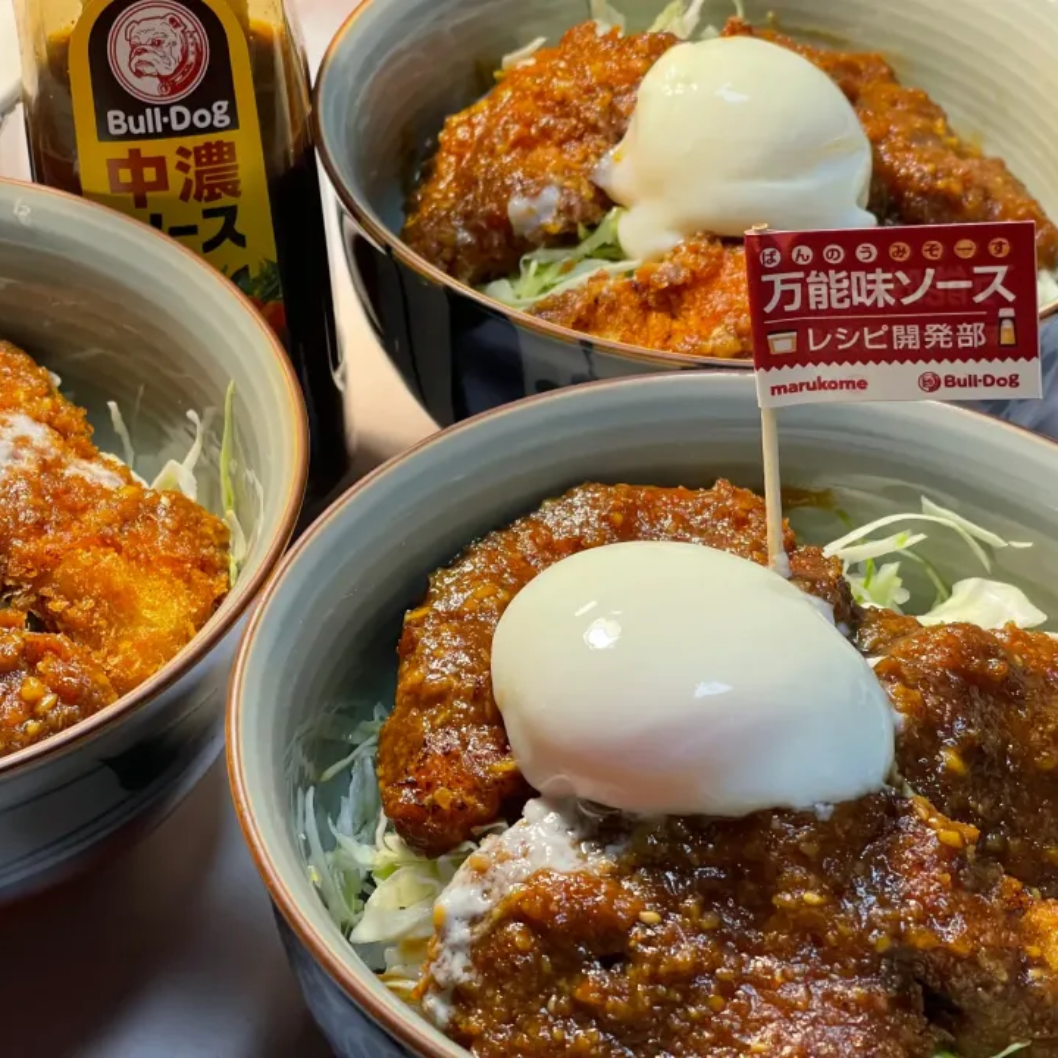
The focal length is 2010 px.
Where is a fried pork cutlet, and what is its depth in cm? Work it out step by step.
Pixel: (462, 623)
Edges: (378, 773), (726, 482)
Size in pixels = sqrt((726 - 378)^2 + (773 - 482)^2) = 454 px
True size ≈ 6.7 cm
Distance = focal length * true size / size in pixels = 2010 * 6.7 / 454 = 29.7 cm
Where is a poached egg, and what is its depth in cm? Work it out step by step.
Pixel: (685, 686)
Edges: (491, 648), (894, 731)
Size in pixels = sqrt((894 - 491)^2 + (731 - 648)^2) = 411 px
True size ≈ 5.5 cm
Distance = focal length * true size / size in pixels = 2010 * 5.5 / 411 = 26.9 cm
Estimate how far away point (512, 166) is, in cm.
38.8
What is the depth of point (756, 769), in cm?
26.5
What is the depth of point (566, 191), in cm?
38.1
